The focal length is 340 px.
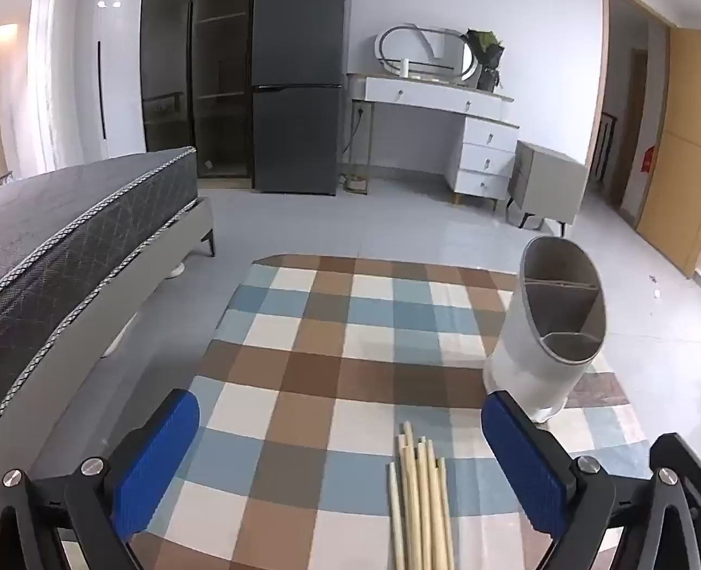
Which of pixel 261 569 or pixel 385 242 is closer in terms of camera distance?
pixel 261 569

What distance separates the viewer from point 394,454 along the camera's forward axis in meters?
0.29

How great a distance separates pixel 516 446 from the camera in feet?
0.26

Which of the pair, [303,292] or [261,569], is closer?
[261,569]

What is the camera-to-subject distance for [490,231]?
1686 millimetres

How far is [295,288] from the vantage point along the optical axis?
511mm

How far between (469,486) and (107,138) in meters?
2.66

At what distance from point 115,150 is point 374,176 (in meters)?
1.88

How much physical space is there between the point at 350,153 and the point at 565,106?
161.4 centimetres

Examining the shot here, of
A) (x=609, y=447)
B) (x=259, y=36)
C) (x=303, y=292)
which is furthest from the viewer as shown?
(x=259, y=36)

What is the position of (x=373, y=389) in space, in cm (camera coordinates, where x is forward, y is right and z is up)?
(36.0, 2.6, -11.5)

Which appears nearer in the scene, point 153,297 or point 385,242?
point 153,297

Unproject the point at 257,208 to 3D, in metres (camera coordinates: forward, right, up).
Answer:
(1.699, -0.489, 0.405)

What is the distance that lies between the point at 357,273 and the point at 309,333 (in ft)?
0.54

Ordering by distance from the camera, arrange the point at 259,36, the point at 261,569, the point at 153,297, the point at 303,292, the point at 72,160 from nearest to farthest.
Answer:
1. the point at 261,569
2. the point at 303,292
3. the point at 153,297
4. the point at 259,36
5. the point at 72,160

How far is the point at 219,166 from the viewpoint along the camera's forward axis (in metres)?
1.91

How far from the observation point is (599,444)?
287 mm

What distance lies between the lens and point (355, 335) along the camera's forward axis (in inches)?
17.00

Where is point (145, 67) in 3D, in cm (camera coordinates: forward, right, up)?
(149.8, -126.8, 140.2)

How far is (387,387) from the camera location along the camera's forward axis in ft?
1.19

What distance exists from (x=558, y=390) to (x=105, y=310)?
0.87 meters

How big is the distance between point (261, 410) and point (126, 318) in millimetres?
626

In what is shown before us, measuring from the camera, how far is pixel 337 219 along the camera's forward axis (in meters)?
1.62
